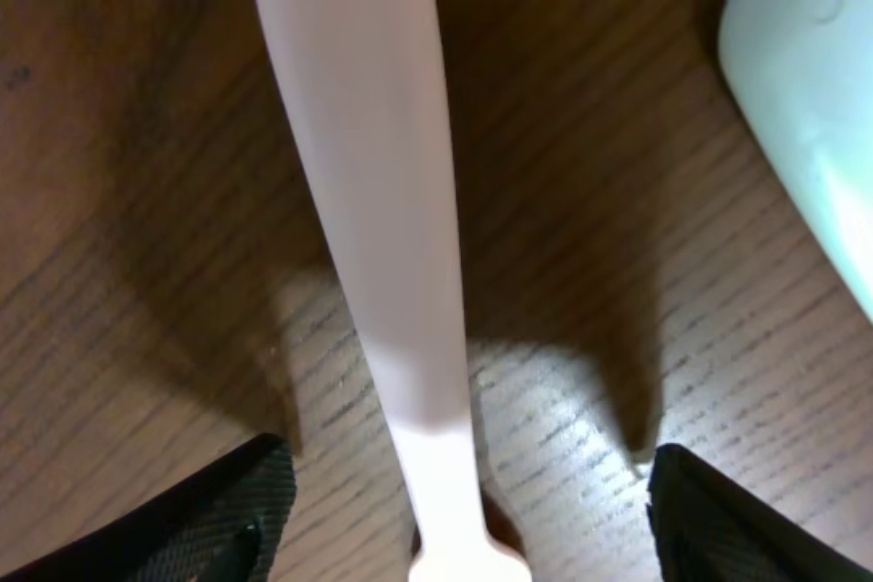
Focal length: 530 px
Is the white utensil near x=354, y=47 left or right of the gripper, and by how much, in cm? -> Left 1.4 centimetres.
